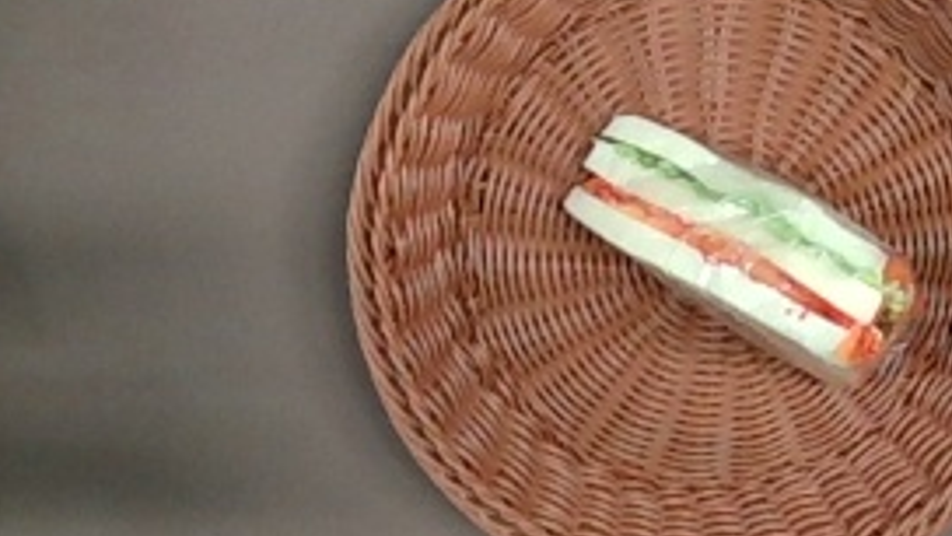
In the real world, how wide is the sandwich located at (743, 236)? A rough figure will do.
Looks like 2 inches.
Estimate the camera's range to the sandwich located at (743, 236). A rough figure will do.
Depth: 19 inches.
